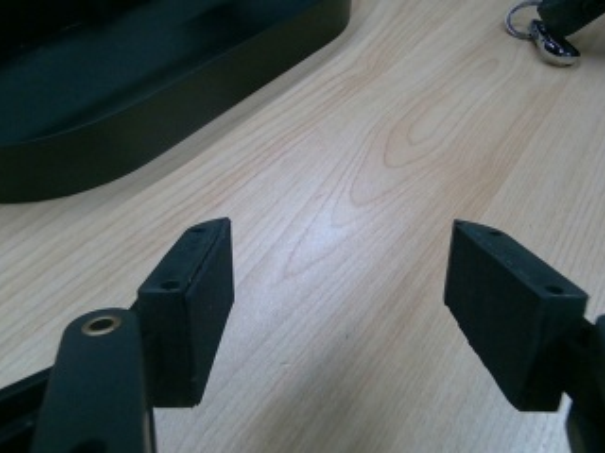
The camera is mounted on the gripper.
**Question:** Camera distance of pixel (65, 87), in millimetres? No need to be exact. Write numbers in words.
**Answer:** Two hundred thirty-one millimetres

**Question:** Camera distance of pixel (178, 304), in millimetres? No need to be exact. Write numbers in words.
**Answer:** Sixty-eight millimetres

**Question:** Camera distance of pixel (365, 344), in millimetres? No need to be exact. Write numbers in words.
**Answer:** One hundred thirty-nine millimetres

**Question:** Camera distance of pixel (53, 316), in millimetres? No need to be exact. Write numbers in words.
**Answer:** One hundred forty-five millimetres

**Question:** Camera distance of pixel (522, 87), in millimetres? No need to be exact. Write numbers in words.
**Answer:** Two hundred thirty-four millimetres

